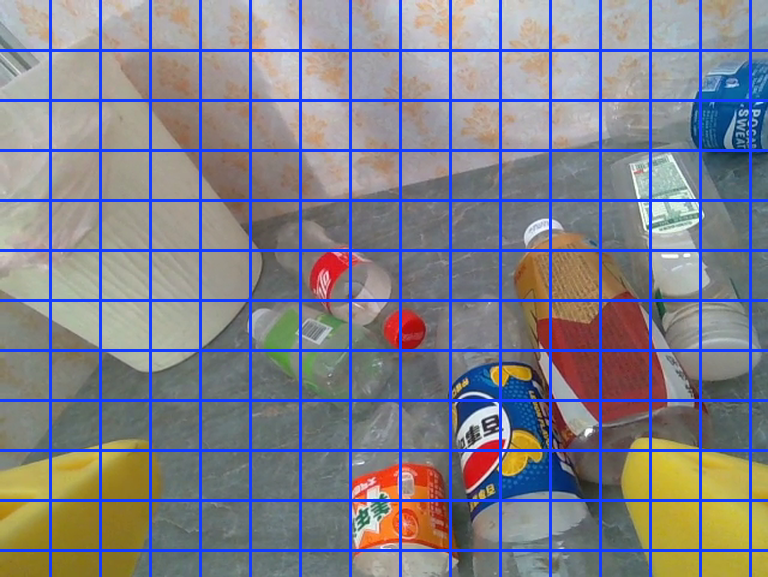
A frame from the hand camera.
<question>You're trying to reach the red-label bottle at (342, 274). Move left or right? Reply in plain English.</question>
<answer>For alignment with the red-label bottle at (342, 274), the direction of travel is left.</answer>
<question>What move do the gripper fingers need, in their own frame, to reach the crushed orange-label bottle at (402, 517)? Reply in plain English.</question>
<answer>To bring the fingertips to the crushed orange-label bottle at (402, 517), the gripper must move 0.7 centimetres to the right, 13.7 centimetres down and 9.2 centimetres forward.</answer>
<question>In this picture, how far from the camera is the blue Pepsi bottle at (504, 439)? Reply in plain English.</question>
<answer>The z-distance from the camera to the blue Pepsi bottle at (504, 439) is 23.5 centimetres.</answer>
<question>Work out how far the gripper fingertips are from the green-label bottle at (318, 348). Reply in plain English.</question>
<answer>From the fingertips, the distance to the green-label bottle at (318, 348) comes to 26.6 centimetres.</answer>
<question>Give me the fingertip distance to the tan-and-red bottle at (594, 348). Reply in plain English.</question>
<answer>The tan-and-red bottle at (594, 348) lies roughly 17.9 centimetres from the fingertips.</answer>
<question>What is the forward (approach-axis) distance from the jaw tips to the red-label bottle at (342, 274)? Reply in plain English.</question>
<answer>The forward offset of the red-label bottle at (342, 274) from the gripper's fingertips along the approach axis is 29.3 centimetres.</answer>
